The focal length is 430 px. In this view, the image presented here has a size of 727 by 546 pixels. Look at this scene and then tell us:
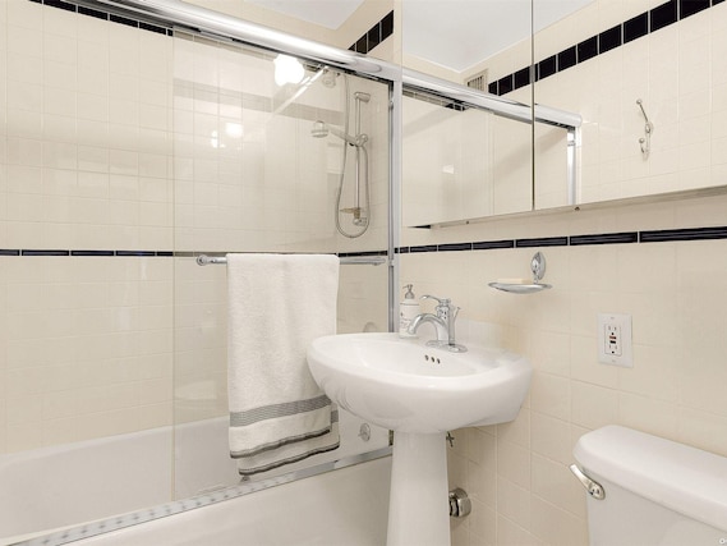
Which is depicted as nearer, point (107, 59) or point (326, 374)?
point (326, 374)

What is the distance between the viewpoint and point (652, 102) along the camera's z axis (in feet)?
2.88

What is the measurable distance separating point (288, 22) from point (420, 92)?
1104 mm

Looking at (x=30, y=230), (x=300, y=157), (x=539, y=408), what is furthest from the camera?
(x=30, y=230)

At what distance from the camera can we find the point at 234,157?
126cm

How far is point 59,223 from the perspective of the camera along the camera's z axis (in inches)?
67.2

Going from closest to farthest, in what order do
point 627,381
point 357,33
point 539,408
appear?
point 627,381
point 539,408
point 357,33

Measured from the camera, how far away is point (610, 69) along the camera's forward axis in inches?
37.3

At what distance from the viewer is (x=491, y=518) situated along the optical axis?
4.23 ft

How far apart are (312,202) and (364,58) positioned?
1.73 ft

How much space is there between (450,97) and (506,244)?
0.54 metres

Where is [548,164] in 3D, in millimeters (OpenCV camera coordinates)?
(463, -272, 1084)

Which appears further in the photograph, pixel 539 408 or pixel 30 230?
pixel 30 230

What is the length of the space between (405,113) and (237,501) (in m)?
1.41

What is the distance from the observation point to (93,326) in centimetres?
177

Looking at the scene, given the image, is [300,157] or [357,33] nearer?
[300,157]

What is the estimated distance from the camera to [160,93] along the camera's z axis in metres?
1.88

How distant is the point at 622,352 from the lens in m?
0.96

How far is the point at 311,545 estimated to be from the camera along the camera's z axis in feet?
4.37

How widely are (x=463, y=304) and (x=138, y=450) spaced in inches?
57.9

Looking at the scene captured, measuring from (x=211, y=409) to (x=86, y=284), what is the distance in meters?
0.94

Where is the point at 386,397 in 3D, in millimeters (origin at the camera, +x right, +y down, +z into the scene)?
(48, 265, 922)

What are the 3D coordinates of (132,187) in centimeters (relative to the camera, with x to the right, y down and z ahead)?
(-99, -37, 183)
